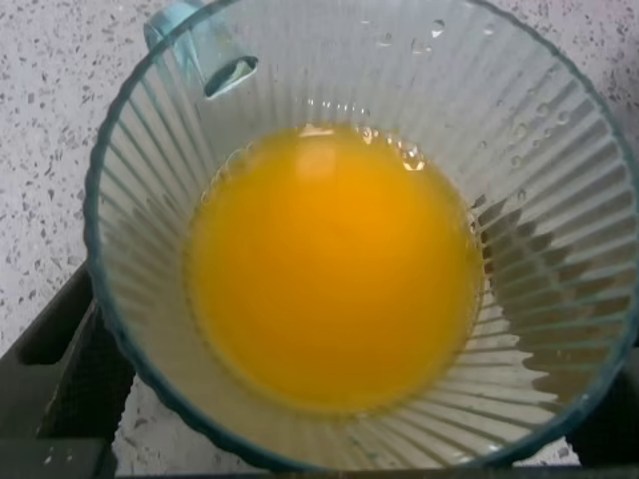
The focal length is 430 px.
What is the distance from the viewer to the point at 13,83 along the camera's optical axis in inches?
7.33

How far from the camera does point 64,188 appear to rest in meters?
0.172

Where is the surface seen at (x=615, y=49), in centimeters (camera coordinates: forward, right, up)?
(21.9, 14.4, 9.3)

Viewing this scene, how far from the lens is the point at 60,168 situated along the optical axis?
17.5 centimetres

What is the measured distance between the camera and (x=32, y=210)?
0.168 m

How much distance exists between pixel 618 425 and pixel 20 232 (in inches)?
7.72

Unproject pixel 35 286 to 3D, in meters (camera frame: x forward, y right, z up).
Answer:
(0.158, -0.110, -0.018)

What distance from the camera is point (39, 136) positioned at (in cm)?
17.9

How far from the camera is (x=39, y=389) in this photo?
0.067 metres

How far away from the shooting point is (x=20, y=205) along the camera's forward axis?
0.168 metres

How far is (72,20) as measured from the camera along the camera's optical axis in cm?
20.0

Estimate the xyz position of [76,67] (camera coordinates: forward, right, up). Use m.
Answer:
(0.191, -0.113, 0.081)

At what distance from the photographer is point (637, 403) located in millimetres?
74
